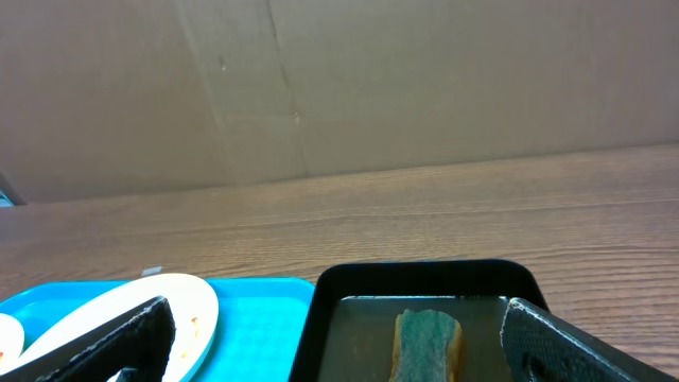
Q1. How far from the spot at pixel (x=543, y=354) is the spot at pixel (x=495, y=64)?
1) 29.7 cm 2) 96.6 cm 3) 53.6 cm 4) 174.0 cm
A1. 3)

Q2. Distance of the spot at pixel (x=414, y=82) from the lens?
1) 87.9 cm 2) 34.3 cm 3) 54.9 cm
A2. 3)

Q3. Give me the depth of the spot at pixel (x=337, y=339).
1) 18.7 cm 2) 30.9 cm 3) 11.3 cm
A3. 2)

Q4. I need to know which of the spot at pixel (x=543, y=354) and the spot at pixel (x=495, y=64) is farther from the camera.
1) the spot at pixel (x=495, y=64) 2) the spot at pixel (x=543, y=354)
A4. 1)

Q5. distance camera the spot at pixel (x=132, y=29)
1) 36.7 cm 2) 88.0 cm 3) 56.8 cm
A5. 3)

